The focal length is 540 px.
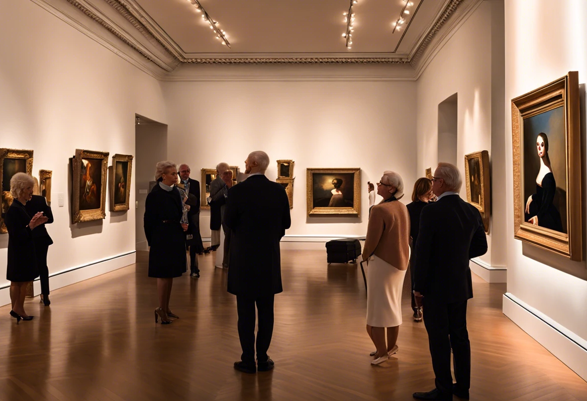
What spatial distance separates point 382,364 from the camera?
20.5 feet

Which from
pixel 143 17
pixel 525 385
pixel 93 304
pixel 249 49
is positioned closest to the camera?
pixel 525 385

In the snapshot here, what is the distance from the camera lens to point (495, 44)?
36.4ft

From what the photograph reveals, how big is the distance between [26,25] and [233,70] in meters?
9.56

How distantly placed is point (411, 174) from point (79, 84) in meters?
11.6

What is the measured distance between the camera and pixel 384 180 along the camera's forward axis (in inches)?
236

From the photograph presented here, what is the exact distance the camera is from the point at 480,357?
21.6 feet

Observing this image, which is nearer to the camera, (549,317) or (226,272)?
(549,317)

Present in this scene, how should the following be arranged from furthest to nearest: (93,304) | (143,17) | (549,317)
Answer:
(143,17) > (93,304) > (549,317)

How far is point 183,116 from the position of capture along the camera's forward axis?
1940cm

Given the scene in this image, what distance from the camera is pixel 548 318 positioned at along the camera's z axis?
22.9ft

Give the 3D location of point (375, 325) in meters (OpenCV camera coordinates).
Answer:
(0.92, 1.40, 6.09)

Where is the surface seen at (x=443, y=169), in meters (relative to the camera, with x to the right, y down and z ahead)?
(1.38, -0.29, 4.99)

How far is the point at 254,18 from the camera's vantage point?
1453 centimetres

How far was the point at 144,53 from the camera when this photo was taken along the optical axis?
16073mm

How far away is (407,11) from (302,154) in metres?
6.69

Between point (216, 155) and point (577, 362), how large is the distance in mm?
15022

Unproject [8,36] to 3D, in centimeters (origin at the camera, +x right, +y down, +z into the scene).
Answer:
(-503, -291, 962)

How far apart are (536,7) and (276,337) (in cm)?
572

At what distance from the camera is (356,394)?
5.31 metres

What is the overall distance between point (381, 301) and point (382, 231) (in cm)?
81

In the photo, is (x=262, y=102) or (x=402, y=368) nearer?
(x=402, y=368)

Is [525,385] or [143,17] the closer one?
[525,385]
